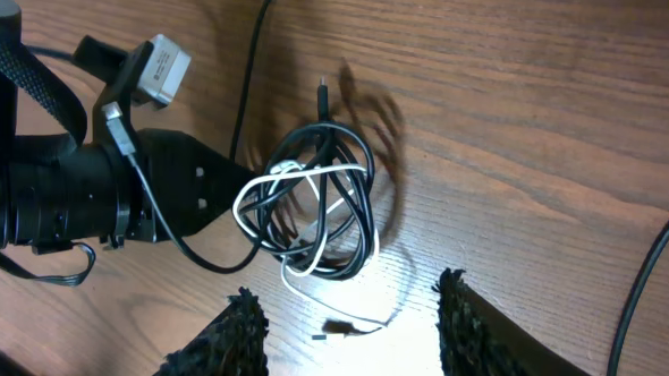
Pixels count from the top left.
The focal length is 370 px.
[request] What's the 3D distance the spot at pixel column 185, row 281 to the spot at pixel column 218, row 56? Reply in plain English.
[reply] approx 217 mm
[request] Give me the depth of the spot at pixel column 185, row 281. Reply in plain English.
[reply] 363 mm from the camera.
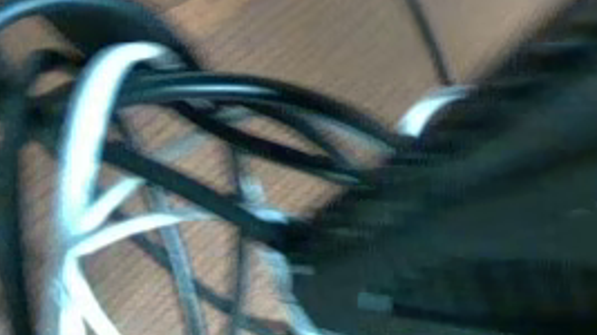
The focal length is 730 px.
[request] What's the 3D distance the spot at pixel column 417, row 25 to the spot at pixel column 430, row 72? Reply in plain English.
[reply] approx 27 mm
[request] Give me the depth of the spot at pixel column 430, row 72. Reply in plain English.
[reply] 412 mm from the camera.
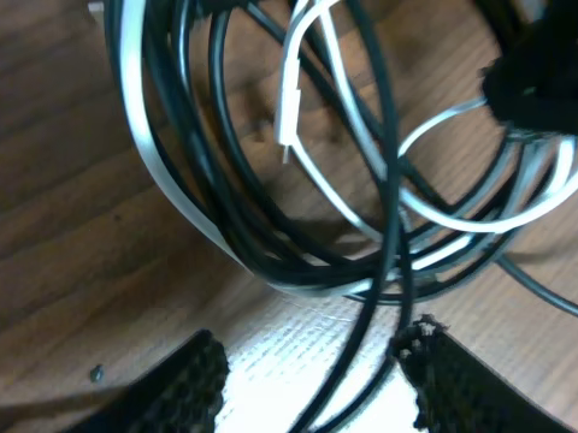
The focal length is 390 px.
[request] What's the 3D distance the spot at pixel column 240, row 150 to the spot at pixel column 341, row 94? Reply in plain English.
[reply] approx 40 mm
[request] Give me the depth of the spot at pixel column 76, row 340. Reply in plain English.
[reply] 124 mm from the camera.
